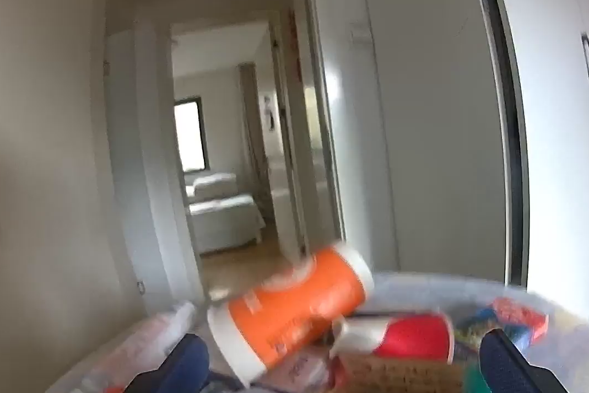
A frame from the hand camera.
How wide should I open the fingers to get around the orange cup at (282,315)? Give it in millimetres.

54mm.

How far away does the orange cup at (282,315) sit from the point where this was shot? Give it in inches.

8.8in.

